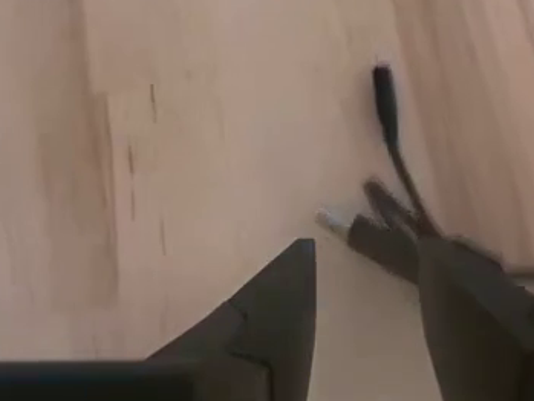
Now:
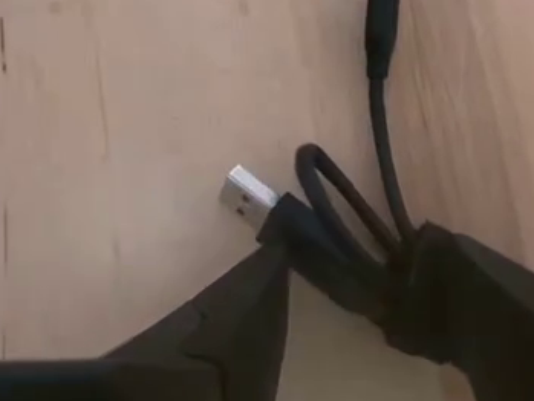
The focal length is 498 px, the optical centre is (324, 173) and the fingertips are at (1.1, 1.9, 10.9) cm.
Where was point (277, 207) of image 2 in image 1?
[353, 226]
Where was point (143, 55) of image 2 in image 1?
[251, 110]
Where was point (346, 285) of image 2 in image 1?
[402, 261]
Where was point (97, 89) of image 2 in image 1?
[220, 133]
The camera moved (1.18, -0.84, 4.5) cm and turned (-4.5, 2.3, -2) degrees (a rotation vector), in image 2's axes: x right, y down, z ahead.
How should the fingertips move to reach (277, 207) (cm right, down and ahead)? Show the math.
Match in image 1: (353, 226)
Lens distortion: small
Without the rotation = (353, 226) rotated by (4.5, -2.3, 2) degrees = (332, 187)
Disparity in x = 332 - 277 = 55 px
Pixels from centre = 332 - 324 = 8 px
Depth = (focal length · move right - pixels from centre · move ahead) / disparity = (498 · 1.18 - 8 · 4.5) / 55 = (587.64 - 36) / 55 = 551.64 / 55 = 10.0 cm
Right of the camera = (x - centre x) · depth / focal length = (277 - 324) · 10.0 / 498 = -0.9 cm
Down from the camera = (y - centre y) · depth / focal length = (207 - 173) · 10.0 / 498 = 0.7 cm
Offset = (right, down, depth) - fingertips = (-0.9, 0.7, 10.0) - (1.1, 1.9, 10.9) = (-2.0, -1.2, -0.9) cm
Between the fingers? maybe
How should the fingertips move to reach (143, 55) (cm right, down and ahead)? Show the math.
Match in image 1: (251, 110)
Lens distortion: small
Without the rotation = (251, 110) rotated by (4.5, -2.3, 2) degrees = (232, 66)
Disparity in x = 232 - 143 = 89 px
Pixels from centre = 232 - 324 = -92 px
Depth = (focal length · move right - pixels from centre · move ahead) / disparity = (498 · 1.18 - (-92) · 4.5) / 89 = (587.64 - (-414)) / 89 = 1001.64 / 89 = 11.3 cm
Right of the camera = (x - centre x) · depth / focal length = (143 - 324) · 11.3 / 498 = -4.1 cm
Down from the camera = (y - centre y) · depth / focal length = (55 - 173) · 11.3 / 498 = -2.7 cm
Offset = (right, down, depth) - fingertips = (-4.1, -2.7, 11.3) - (1.1, 1.9, 10.9) = (-5.2, -4.6, 0.4) cm
Between the fingers? no
